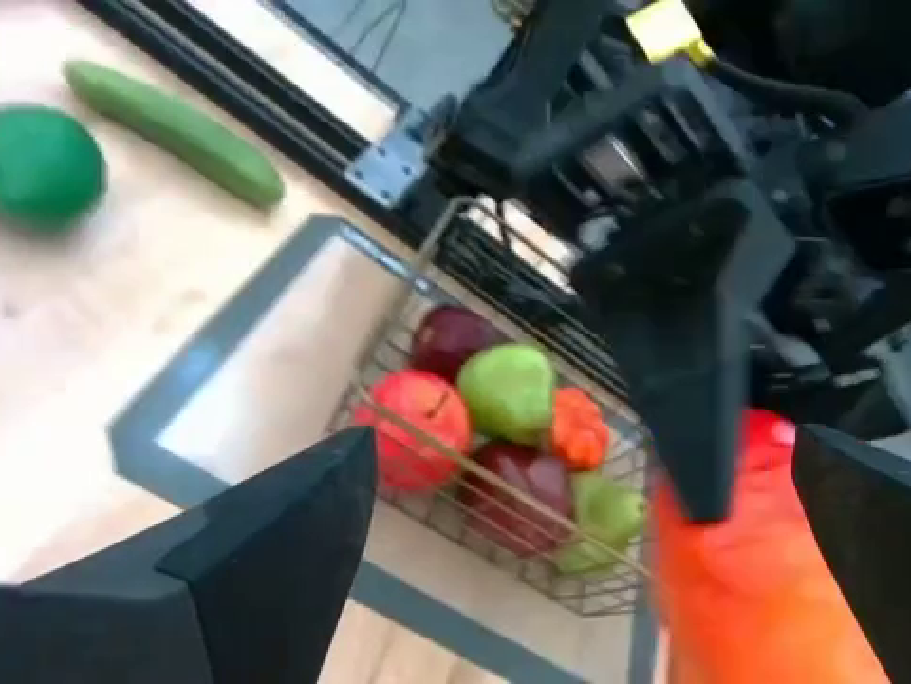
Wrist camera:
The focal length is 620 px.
If a robot asked for the leftmost of the green ball-shaped fruit at pixel [35, 160] and the pear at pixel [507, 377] picked the green ball-shaped fruit at pixel [35, 160], did it make a mistake? Format: JSON

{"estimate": "no"}

If a scanner bar swept this photo starting at its right side, which would it pass over later, the pear or the green ball-shaped fruit at pixel [35, 160]? Format: JSON

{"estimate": "the green ball-shaped fruit"}

